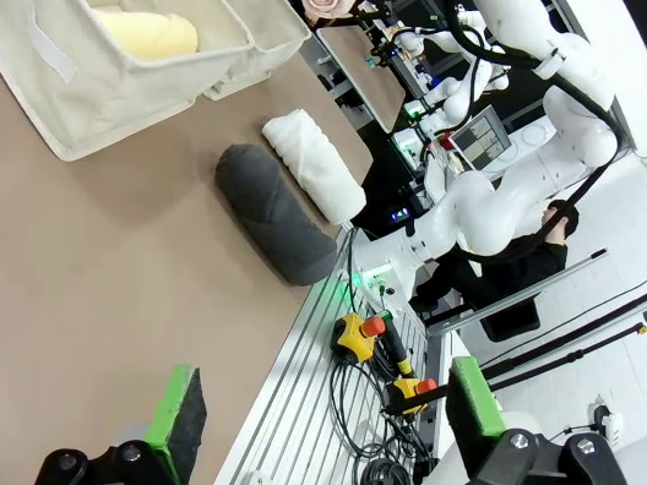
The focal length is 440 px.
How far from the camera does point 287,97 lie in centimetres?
90.3

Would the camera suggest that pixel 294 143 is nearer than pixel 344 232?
Yes

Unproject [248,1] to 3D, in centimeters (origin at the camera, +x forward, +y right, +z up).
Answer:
(80.2, -15.1, 48.8)

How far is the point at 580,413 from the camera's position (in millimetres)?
2189

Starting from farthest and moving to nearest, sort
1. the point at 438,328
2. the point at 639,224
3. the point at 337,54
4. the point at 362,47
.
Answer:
the point at 639,224 > the point at 362,47 > the point at 337,54 > the point at 438,328

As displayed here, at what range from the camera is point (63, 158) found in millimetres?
381

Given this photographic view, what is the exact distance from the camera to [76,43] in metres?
0.320

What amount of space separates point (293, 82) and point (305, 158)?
344 mm

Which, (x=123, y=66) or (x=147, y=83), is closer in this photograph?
(x=123, y=66)

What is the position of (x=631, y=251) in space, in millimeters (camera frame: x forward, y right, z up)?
(2830, 2355, -61)

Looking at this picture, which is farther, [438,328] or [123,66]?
[438,328]

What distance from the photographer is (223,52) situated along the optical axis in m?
0.464

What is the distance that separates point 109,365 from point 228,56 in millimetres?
367

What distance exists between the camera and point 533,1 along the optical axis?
54.8cm

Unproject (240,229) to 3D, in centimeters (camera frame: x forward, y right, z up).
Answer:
(57.5, -10.8, 1.7)

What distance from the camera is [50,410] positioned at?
271 mm

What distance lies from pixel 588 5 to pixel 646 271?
2.430 m

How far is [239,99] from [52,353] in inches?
21.69

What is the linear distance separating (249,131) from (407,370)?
655 millimetres

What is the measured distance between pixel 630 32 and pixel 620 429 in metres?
3.797

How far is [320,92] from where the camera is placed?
1093 millimetres

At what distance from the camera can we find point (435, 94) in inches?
96.48

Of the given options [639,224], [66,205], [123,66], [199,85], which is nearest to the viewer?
[123,66]
